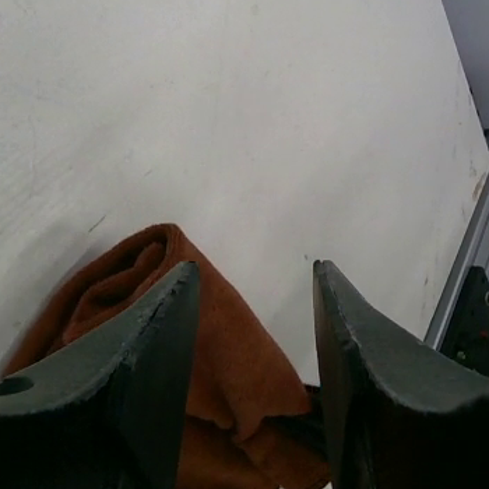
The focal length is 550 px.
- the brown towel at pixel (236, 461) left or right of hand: left
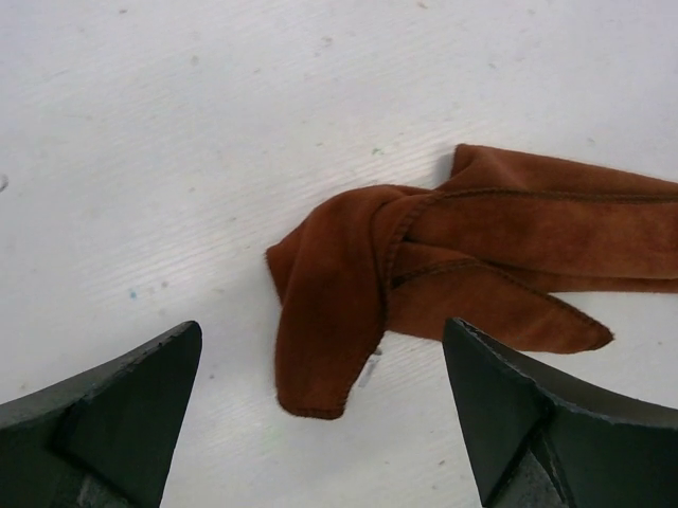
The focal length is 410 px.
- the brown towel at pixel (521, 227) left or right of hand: right
